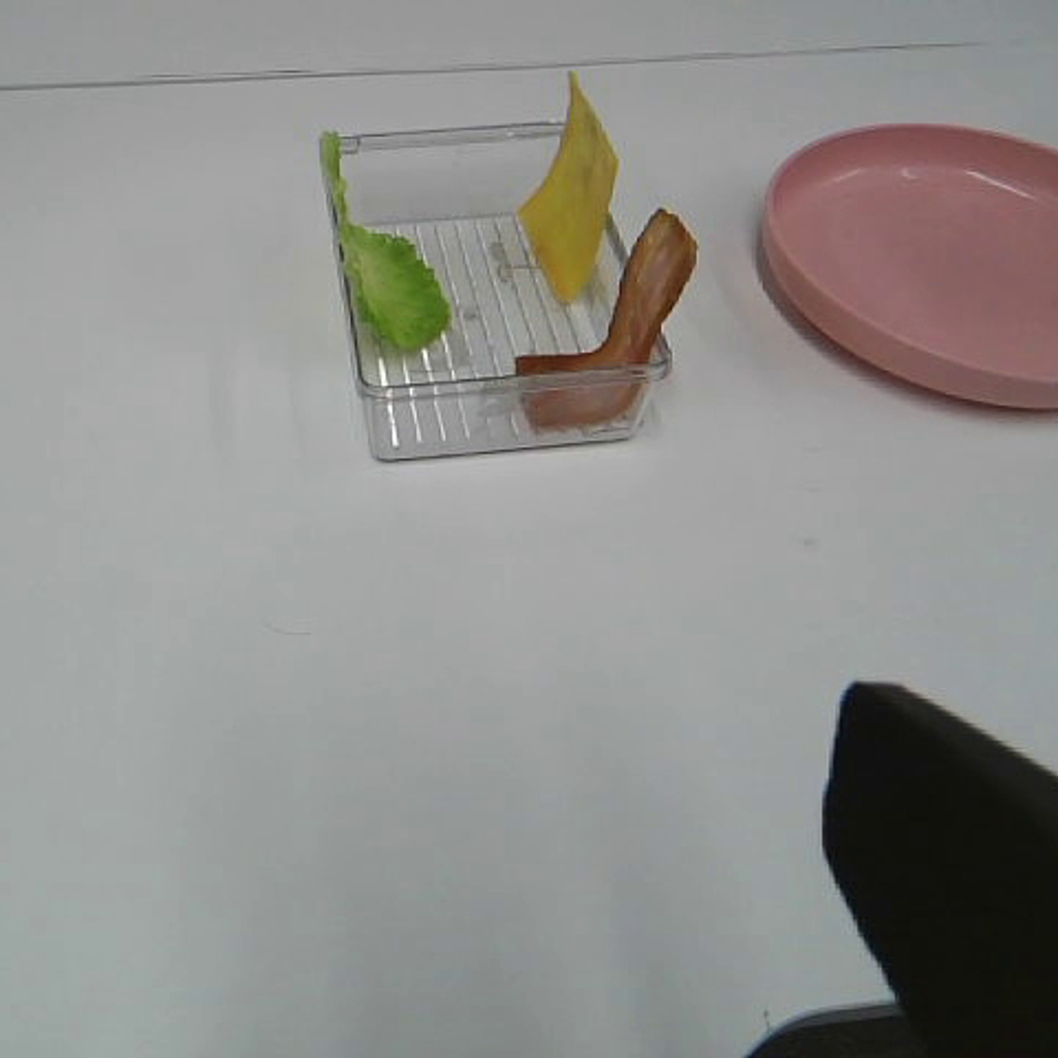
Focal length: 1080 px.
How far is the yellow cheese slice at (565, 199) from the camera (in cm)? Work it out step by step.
Physical size ≈ 8.7 cm
Edge pixels: (547, 278), (589, 103)
Size in pixels = √((589 - 547)² + (278 - 103)²) = 180 px
Distance = focal length · physical size / size in pixels = 1080 · 8.7 / 180 = 52.2 cm
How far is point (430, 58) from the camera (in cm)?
70.7
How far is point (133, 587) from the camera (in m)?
0.432
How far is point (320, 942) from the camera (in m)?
0.344
